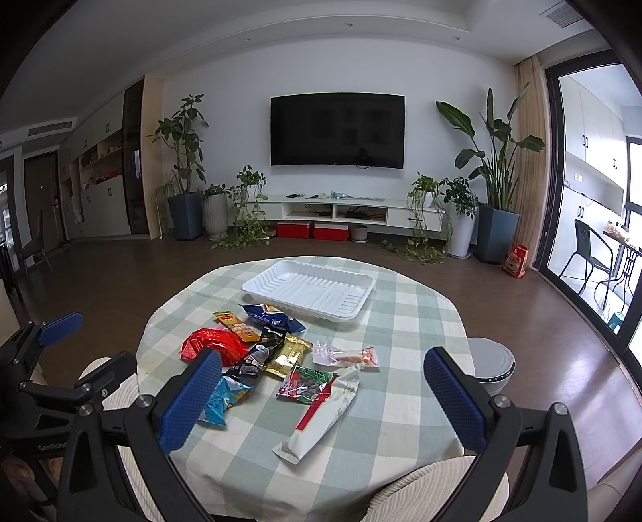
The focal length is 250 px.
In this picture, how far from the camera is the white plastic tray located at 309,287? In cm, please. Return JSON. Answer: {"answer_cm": 59.2}
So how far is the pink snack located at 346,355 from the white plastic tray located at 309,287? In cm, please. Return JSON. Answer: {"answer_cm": 26.2}
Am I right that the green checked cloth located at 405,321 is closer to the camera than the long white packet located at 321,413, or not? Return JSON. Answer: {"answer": false}
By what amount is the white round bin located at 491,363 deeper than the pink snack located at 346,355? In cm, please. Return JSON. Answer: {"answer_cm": 16.7}
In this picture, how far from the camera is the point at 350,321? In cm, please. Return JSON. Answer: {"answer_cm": 47.2}
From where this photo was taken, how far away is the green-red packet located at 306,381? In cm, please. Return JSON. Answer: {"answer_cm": 32.2}
